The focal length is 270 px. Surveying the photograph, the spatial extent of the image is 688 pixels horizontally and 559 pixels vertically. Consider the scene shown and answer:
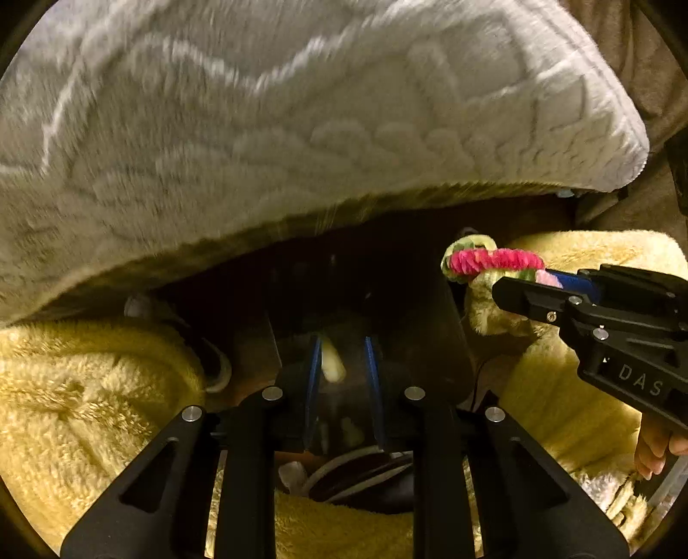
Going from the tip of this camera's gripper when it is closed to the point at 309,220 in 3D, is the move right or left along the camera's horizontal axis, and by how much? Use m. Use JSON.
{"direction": "left", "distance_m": 0.024}

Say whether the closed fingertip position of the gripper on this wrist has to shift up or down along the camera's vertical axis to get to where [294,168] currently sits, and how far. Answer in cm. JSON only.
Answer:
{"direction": "up", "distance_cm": 8.5}

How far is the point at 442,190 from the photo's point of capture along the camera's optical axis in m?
0.192

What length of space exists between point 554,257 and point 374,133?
0.321 meters

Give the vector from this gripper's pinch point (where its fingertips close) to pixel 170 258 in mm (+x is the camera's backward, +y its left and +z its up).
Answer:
(-14, 112, 47)

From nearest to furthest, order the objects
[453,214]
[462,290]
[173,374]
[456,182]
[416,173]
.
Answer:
1. [416,173]
2. [456,182]
3. [173,374]
4. [462,290]
5. [453,214]

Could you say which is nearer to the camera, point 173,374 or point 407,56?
point 407,56

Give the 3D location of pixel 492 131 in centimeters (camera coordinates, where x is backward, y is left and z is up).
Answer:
(-12.3, -8.9, 8.7)

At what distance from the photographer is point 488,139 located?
13.0cm

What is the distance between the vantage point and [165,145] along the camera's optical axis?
7.1 cm

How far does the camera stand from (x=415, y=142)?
12.2 centimetres

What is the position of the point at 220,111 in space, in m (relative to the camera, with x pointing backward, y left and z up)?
(-0.071, 0.042, 0.057)

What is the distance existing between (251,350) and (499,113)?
458mm

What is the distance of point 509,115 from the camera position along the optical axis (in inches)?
4.32

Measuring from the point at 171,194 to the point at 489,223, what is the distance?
669 millimetres

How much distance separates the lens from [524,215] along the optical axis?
2.065ft

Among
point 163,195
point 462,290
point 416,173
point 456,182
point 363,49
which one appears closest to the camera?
point 363,49

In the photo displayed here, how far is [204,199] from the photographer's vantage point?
4.20 inches

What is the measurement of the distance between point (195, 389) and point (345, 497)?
0.730 feet

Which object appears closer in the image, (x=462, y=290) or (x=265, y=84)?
(x=265, y=84)

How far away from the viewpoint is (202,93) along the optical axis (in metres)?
0.061

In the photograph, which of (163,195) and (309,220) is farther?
(309,220)

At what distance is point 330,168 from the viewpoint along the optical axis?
12.3 centimetres

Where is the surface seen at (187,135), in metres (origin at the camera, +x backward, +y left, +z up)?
(-0.073, 0.056, 0.051)

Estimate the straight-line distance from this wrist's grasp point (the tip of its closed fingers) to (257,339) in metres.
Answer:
0.345

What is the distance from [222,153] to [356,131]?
5.8 cm

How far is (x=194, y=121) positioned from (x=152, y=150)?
0.066 feet
